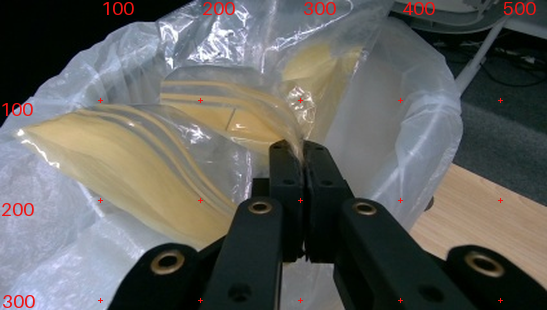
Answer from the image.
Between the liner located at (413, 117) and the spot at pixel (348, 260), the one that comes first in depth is the spot at pixel (348, 260).
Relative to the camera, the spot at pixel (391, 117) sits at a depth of 18.6 cm.
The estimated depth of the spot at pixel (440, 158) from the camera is 14.8 cm.
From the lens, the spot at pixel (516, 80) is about 142.7 cm away.
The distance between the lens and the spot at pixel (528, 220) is 35.3 cm.
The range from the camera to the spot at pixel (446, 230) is 35.1 cm.
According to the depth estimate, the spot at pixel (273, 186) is 8.2 cm from the camera.
